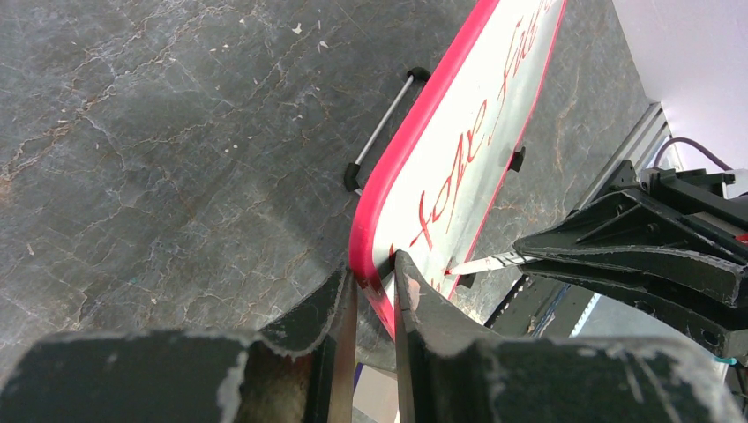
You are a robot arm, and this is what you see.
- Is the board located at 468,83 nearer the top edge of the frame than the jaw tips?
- Yes.
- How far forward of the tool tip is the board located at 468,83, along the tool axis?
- 0.052 m.
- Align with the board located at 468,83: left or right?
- Right.
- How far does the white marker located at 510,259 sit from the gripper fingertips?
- 0.150 m.
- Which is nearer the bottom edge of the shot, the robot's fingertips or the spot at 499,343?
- The spot at 499,343.
